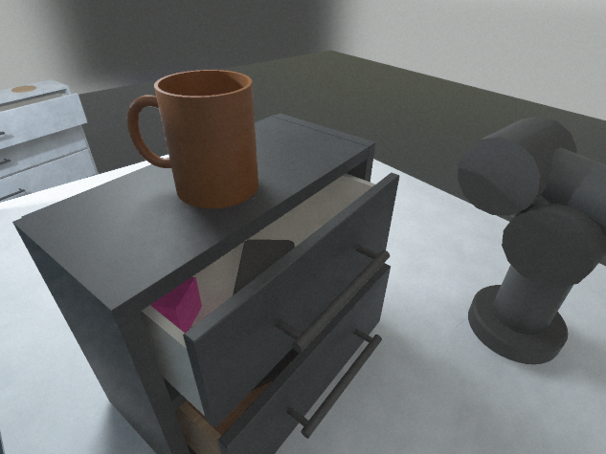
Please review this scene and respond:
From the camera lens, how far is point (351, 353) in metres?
0.540

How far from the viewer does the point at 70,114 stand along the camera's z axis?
1.838 meters

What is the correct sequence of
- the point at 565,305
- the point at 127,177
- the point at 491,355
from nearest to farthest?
the point at 127,177 → the point at 491,355 → the point at 565,305

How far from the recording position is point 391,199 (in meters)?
0.460

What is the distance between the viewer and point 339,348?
1.589 feet

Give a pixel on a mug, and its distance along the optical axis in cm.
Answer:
[204, 135], 31.3 cm

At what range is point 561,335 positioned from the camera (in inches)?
22.13

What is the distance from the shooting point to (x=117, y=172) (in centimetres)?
101.5

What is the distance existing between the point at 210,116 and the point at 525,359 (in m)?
0.548

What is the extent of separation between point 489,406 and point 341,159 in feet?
1.268

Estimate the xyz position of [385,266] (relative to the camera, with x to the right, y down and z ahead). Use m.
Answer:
(0.115, 0.055, 0.528)

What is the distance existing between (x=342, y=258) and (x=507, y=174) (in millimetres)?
240

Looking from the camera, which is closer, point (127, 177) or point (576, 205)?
point (127, 177)

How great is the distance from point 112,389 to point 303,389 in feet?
0.712

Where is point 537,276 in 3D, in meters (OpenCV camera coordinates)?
(0.302, 0.064, 0.488)

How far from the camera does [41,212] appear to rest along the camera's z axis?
346 mm

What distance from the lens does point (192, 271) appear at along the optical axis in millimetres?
304

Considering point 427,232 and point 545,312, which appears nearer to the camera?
point 545,312
